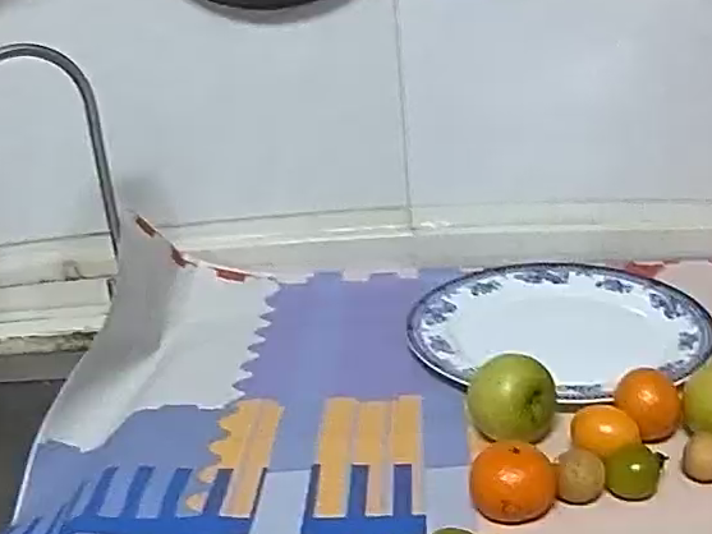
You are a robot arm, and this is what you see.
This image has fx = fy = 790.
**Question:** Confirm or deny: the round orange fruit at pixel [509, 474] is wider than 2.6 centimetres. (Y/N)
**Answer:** Y

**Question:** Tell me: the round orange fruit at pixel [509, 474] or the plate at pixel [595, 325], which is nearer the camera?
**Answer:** The round orange fruit

